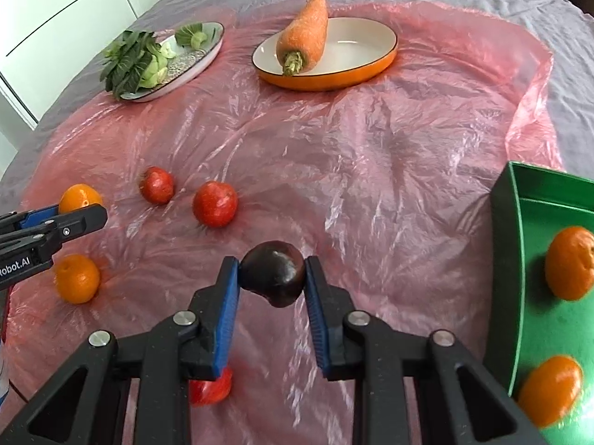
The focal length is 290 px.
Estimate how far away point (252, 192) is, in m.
0.20
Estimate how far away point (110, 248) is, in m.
0.22
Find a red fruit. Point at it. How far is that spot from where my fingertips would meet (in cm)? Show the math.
Where the fingertips would meet: at (271, 269), depth: about 12.9 cm
Red fruit: at (215, 200), depth: about 19.2 cm
Forward = object depth - fingertip depth = 19.2 - 12.9 = 6.3 cm
Right of the fingertips: about -3.8 cm
Down from the fingertips: about -3.0 cm
Total distance = sqrt(forward^2 + right^2 + down^2) = sqrt(6.3^2 + (-3.8)^2 + (-3.0)^2) = 7.9 cm
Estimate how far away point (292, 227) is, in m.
0.18
